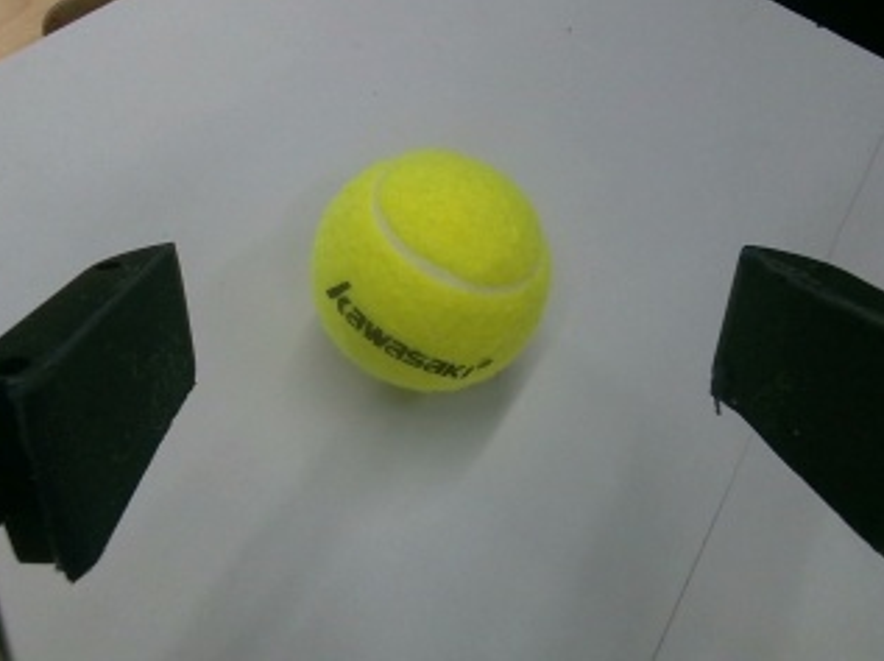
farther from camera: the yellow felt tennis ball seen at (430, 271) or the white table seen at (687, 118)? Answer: That's the white table.
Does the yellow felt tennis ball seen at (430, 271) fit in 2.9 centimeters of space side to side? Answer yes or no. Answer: No
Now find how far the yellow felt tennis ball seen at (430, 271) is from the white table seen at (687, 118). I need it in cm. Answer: Straight line: 19.6 centimeters.
